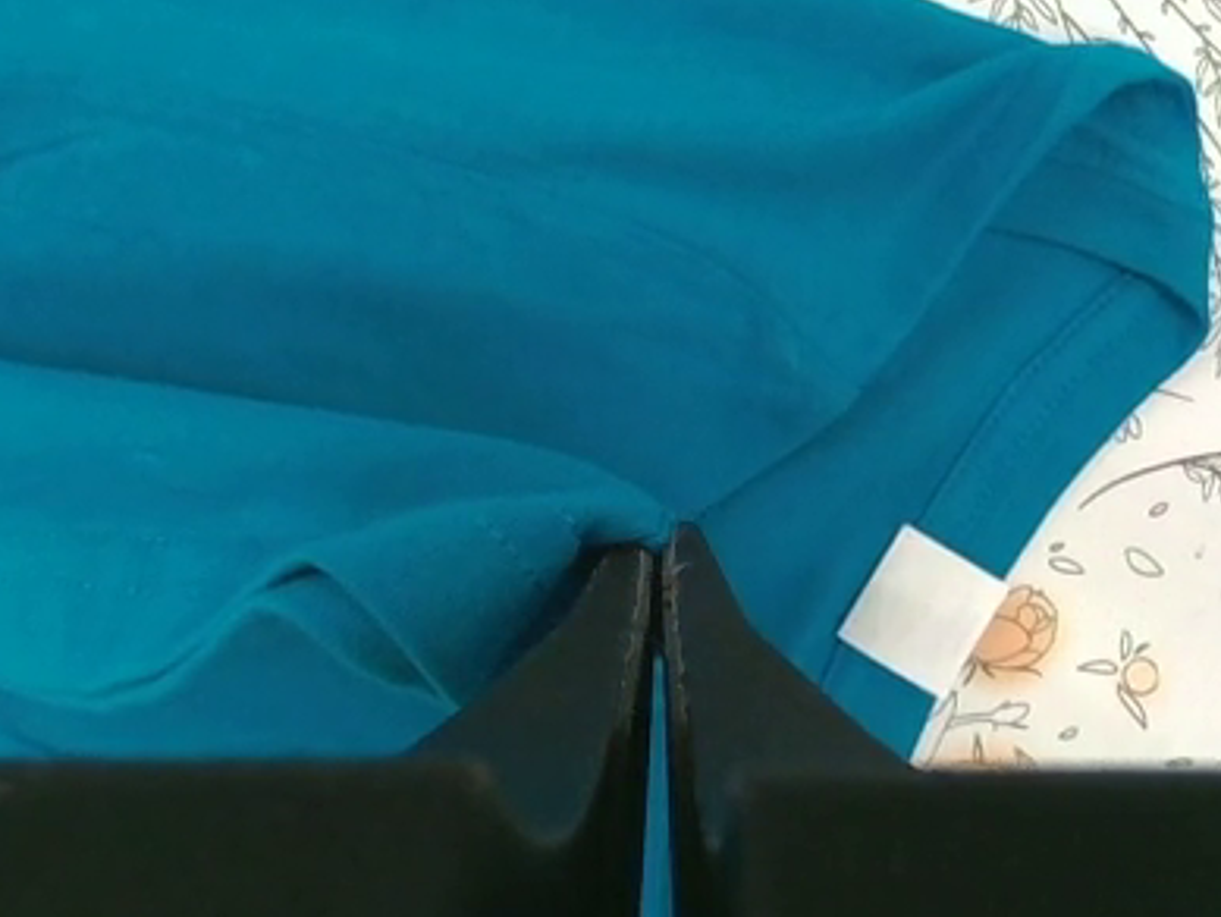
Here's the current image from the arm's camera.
So how far away from us is the white label near (924, 613) in this picture in mm? Roughly is fine. Write numbers in words.
Answer: two hundred thirty-six millimetres
Does the white label near (924, 613) measure less than 40 millimetres from side to side?
Answer: yes
How far is the teal cloth near (240, 189) from me, looking through this camera in mm? Roughly is fine. Write numbers in words.
Answer: two hundred twenty millimetres
